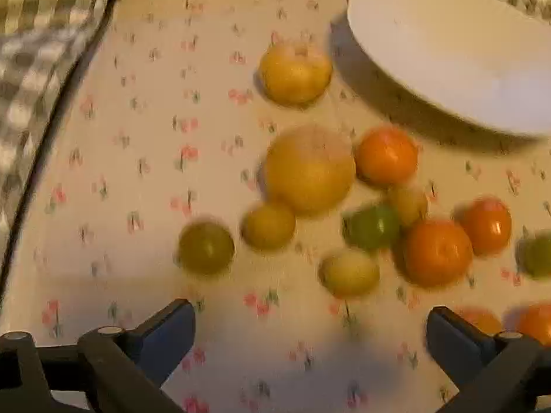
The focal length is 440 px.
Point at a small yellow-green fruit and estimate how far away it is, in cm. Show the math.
Pixel: (349, 274)
Endpoints: (320, 280), (378, 265)
Size in the image = √((378 - 320)² + (280 - 265)²) = 60 px
Actual size ≈ 3.1 cm
Distance = focal length × actual size / size in the image = 440 × 3.1 / 60 = 22.7 cm
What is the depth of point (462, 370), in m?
0.11
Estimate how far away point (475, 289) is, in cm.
24.0
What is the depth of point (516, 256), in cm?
25.7
